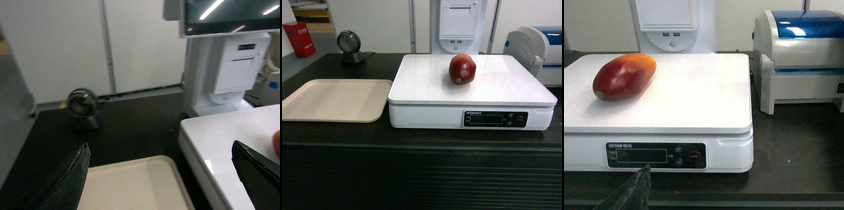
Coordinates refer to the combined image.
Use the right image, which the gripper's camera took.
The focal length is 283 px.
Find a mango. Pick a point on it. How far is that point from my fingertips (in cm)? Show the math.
Where the fingertips would meet: pixel (760, 175), depth ≈ 10.1 cm
Mango: pixel (623, 75), depth ≈ 38.9 cm
Forward = object depth − fingertip depth = 38.9 − 10.1 = 28.8 cm
Right of the fingertips ≈ -16.3 cm
Down from the fingertips ≈ -7.3 cm
Total distance = √(forward² + right² + down²) = √(28.8² + (-16.3)² + (-7.3)²) = 33.9 cm
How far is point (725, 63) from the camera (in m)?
0.55
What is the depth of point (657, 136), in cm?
36.3
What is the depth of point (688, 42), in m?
0.66
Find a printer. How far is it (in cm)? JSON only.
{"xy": [808, 61], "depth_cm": 49.7}
